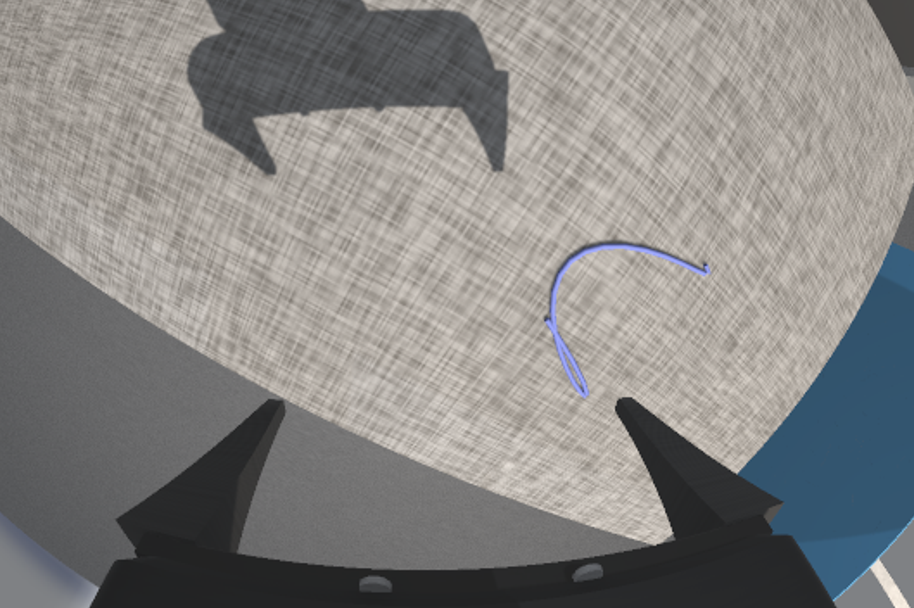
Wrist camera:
fingertip plane to the spot at pixel column 818, row 337 - 4.0 inches
alignment offset from the gripper's centerline to the spot at pixel column 655, row 401 - right: 6.0 inches, down: 3.1 inches
end effector lateral offset to the spot at pixel column 818, row 337 - right: 12.8 inches
sensor-to-spot at pixel column 655, row 401 distance - 9.5 inches
